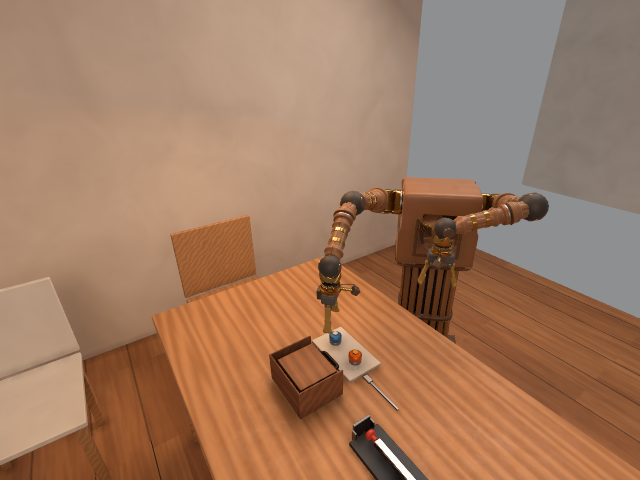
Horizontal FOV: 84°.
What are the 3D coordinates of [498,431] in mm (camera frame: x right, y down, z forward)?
(479, 514, 954)

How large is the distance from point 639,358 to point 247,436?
2434 mm

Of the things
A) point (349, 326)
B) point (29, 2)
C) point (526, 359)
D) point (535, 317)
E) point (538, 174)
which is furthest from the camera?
point (538, 174)

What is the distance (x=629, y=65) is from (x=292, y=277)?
4538 mm

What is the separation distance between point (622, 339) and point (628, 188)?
2.708 m

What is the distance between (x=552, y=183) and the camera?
15.591ft

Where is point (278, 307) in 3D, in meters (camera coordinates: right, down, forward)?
(-0.170, 0.276, 1.456)

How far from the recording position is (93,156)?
1.857 m

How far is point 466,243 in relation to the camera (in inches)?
59.03

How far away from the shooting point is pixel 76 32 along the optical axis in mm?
1645

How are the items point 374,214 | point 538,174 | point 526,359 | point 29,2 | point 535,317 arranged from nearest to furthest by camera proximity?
point 29,2, point 526,359, point 535,317, point 374,214, point 538,174

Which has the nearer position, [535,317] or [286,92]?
[286,92]

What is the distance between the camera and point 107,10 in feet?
5.502

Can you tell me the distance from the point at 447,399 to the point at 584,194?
4.642 metres

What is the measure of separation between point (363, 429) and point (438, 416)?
0.726ft

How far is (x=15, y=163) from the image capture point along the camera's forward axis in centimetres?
169.3

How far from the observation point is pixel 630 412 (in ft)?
5.970

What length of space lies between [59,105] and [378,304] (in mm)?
1762

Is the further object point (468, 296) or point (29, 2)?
point (468, 296)

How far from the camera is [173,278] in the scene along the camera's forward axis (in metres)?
2.350

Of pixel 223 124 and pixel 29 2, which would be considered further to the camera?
pixel 223 124

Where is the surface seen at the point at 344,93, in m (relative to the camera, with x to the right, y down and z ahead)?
(0.177, -1.056, 2.563)

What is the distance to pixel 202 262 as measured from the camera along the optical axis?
78.57 inches
